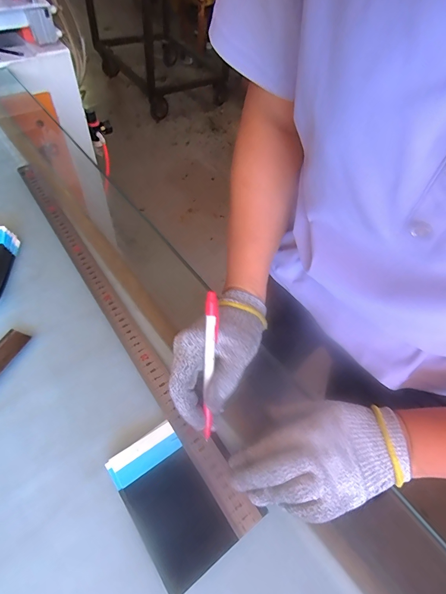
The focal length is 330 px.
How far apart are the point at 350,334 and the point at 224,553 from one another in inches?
9.50

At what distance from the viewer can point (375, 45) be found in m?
0.167

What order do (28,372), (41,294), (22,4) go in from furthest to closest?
1. (22,4)
2. (41,294)
3. (28,372)

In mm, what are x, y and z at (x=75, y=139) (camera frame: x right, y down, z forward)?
(-465, -499, 1030)

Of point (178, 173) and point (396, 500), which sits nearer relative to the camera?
point (396, 500)

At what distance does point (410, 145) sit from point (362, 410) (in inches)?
9.77

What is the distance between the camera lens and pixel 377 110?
0.179 metres

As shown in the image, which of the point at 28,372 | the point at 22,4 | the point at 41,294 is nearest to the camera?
the point at 28,372

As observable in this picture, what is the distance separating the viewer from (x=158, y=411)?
1.156 ft

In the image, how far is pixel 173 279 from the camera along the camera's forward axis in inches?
65.16

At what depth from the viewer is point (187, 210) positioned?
5.750 ft

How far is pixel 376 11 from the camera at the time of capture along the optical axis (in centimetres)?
16.1

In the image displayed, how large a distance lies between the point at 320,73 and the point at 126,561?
1.312 feet

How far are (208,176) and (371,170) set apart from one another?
1915mm

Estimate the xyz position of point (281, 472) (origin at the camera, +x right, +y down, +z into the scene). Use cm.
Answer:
(5.1, 15.3, 28.5)

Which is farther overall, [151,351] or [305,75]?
[151,351]

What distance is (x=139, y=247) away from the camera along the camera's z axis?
5.020ft

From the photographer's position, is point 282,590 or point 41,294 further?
point 41,294

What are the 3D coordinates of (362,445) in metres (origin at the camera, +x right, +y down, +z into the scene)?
(0.129, 0.138, 0.302)

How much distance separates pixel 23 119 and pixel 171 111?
171.4cm

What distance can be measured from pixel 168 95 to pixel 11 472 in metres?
2.711

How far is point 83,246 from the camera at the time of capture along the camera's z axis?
47.4 cm

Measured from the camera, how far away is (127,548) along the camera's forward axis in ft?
0.931
